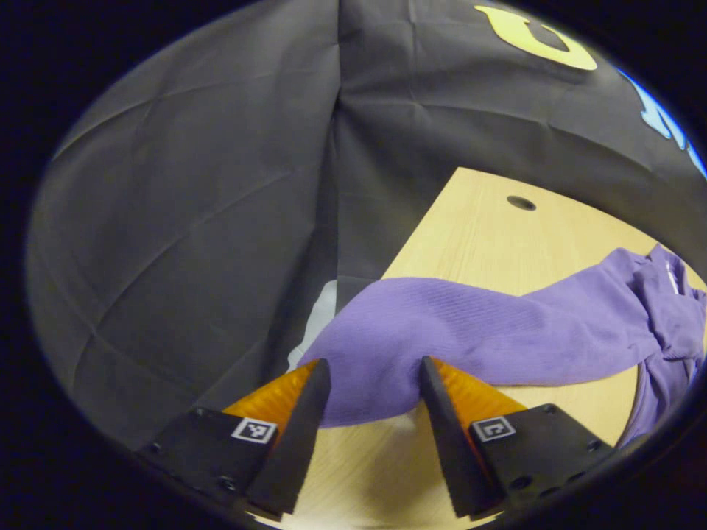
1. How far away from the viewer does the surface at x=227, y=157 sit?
42.3 centimeters
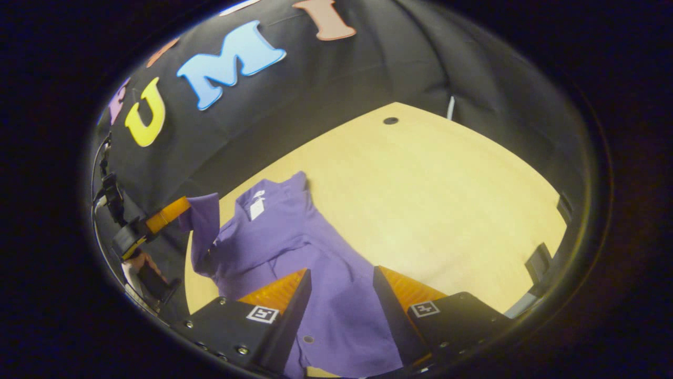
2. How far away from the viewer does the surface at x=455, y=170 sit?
29.2 centimeters
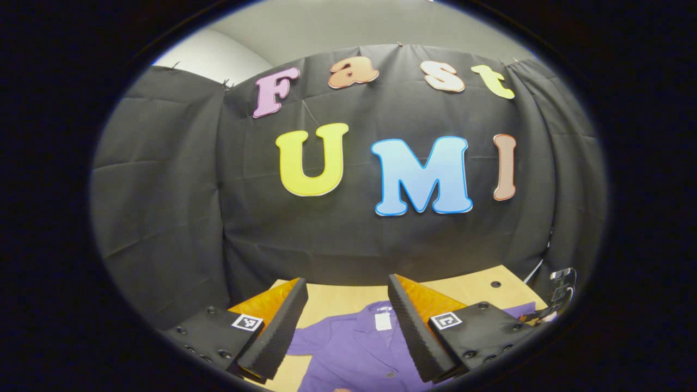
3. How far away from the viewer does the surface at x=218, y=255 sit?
84.0 centimeters
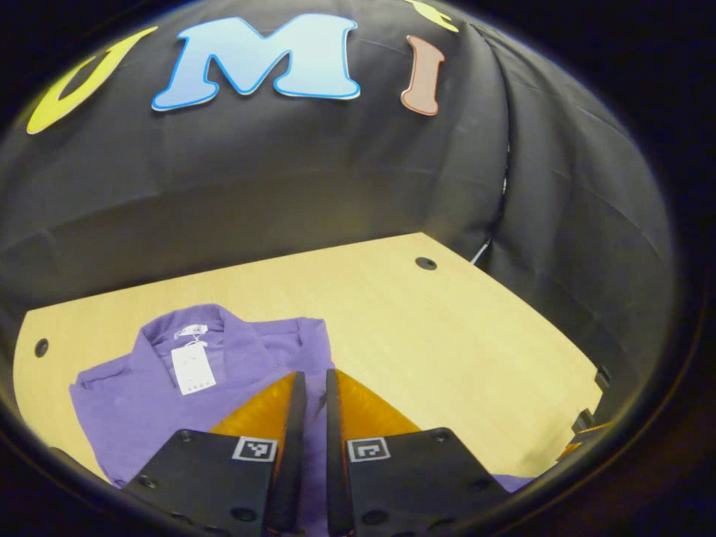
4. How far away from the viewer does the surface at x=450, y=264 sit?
56.6 centimeters
